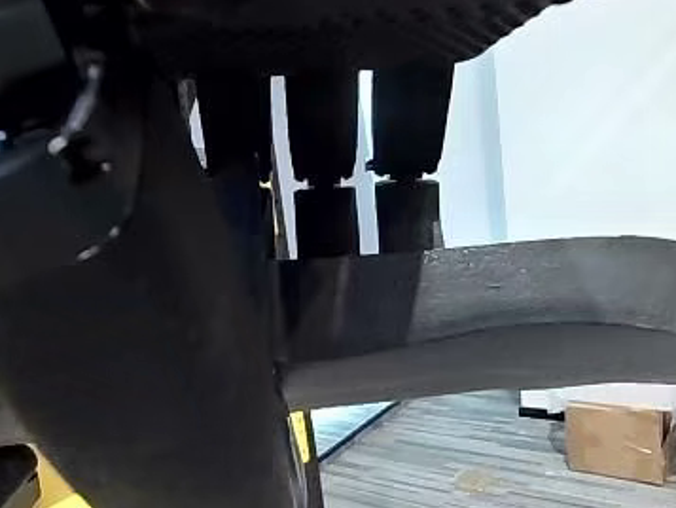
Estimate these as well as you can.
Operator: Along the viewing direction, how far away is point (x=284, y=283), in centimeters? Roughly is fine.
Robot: 10
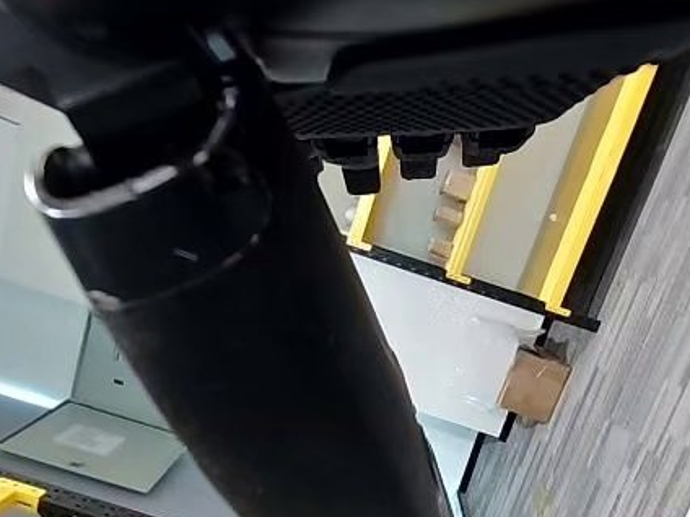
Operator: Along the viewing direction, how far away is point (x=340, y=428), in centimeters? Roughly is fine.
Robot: 7
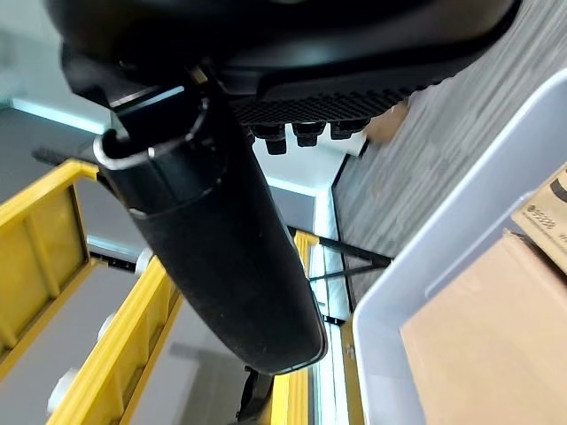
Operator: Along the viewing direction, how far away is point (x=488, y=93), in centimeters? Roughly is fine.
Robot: 107
